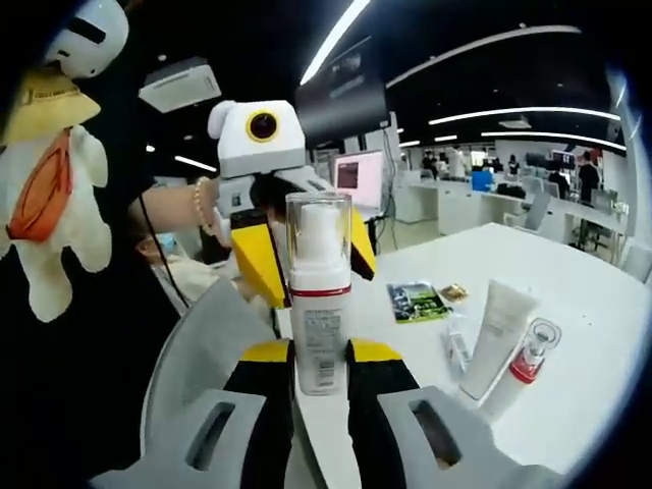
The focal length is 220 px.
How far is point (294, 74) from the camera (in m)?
2.406
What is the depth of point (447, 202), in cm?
256.2
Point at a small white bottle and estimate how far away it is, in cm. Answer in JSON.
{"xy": [318, 216], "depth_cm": 8.2}
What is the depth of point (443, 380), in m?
0.246
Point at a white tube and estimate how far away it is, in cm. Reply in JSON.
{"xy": [501, 308], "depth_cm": 15.0}
